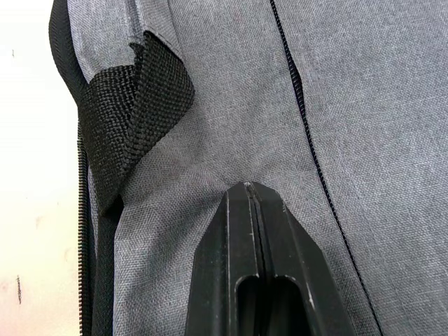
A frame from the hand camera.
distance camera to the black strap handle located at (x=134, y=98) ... 8 centimeters
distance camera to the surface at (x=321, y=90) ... 10 centimeters
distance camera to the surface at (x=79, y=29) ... 10 centimeters
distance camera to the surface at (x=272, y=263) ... 6 centimeters
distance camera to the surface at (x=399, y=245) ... 9 centimeters
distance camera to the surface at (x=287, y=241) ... 7 centimeters
